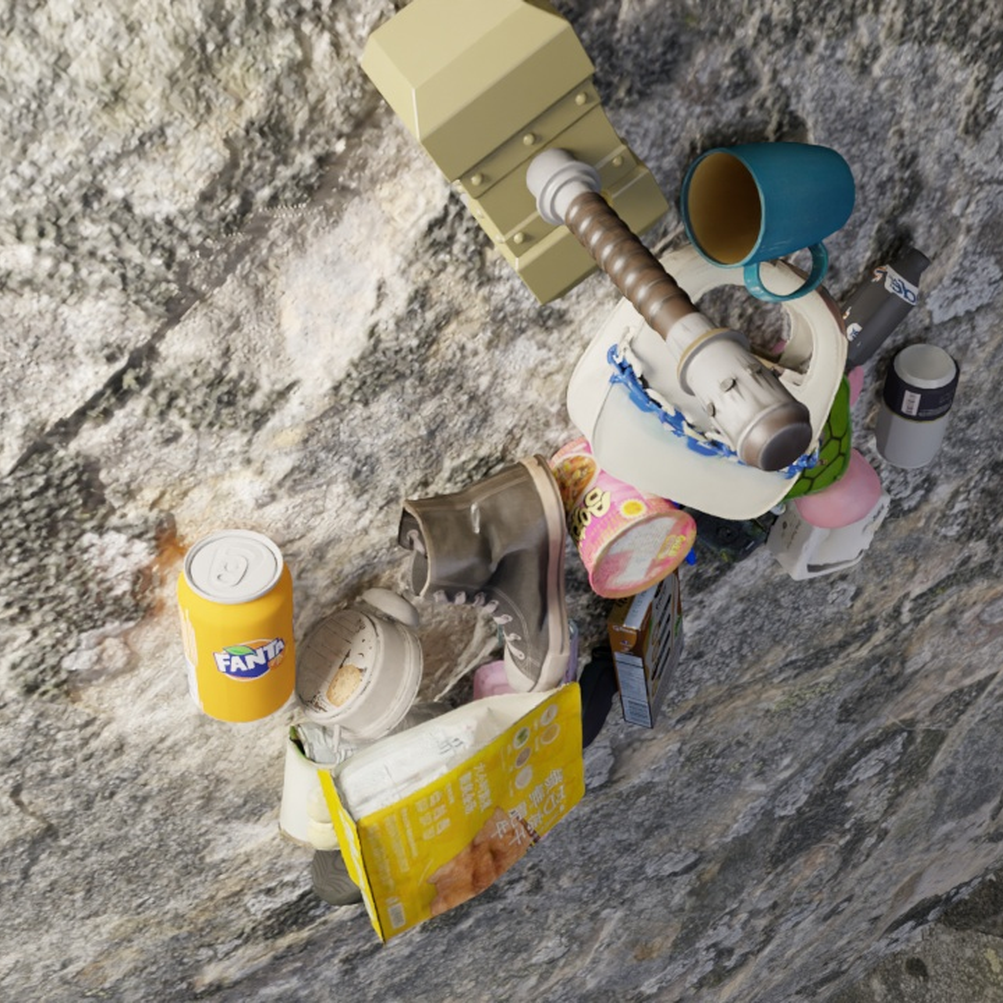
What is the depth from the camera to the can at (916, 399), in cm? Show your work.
Edges: (928, 344), (901, 468)
Actual size across the line of sight ≈ 12.0 cm
Size in the image = sqrt((928 - 901)^2 + (468 - 344)^2) = 127 px
Focal length ≈ 1280 px
Distance = focal length * actual size / size in the image = 1280 * 12.0 / 127 = 120.9 cm
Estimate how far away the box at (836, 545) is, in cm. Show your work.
Edges: (768, 540), (879, 528)
Actual size across the line of sight ≈ 11.2 cm
Size in the image = sqrt((879 - 768)^2 + (540 - 528)^2) = 112 px
Distance = focal length * actual size / size in the image = 1280 * 11.2 / 112 = 128.0 cm
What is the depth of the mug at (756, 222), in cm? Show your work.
Edges: (679, 207), (854, 207)
Actual size across the line of sight ≈ 12.3 cm
Size in the image = 854 - 679 = 175 px
Distance = focal length * actual size / size in the image = 1280 * 12.3 / 175 = 90.0 cm
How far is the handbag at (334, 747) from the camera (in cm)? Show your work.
Edges: (436, 702), (316, 850)
Actual size across the line of sight ≈ 17.1 cm
Size in the image = sqrt((436 - 316)^2 + (850 - 702)^2) = 191 px
Distance = focal length * actual size / size in the image = 1280 * 17.1 / 191 = 114.6 cm
